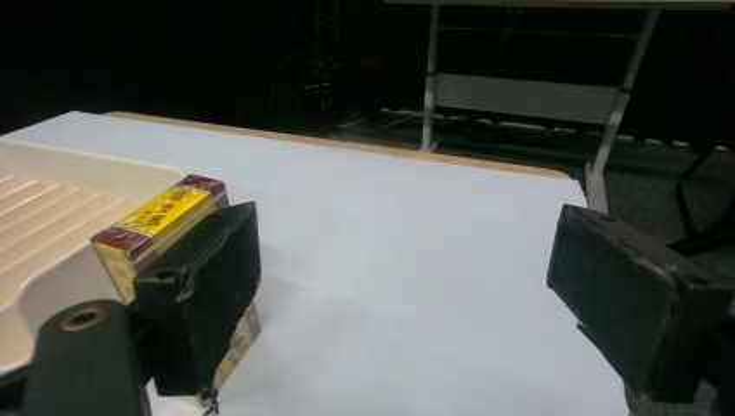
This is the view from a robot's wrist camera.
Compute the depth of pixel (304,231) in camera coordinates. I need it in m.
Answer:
0.354 metres
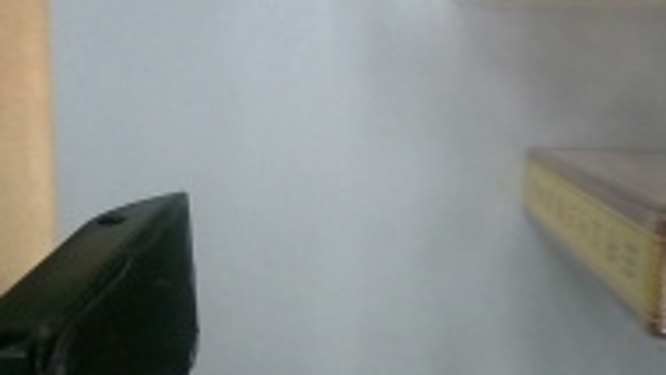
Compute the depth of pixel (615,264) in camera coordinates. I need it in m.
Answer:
0.156 metres
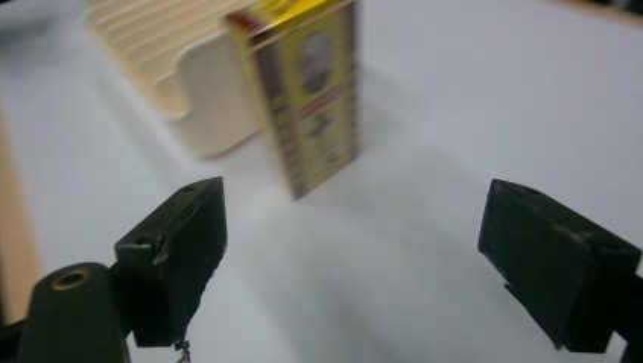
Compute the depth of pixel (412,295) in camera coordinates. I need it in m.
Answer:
0.181 metres
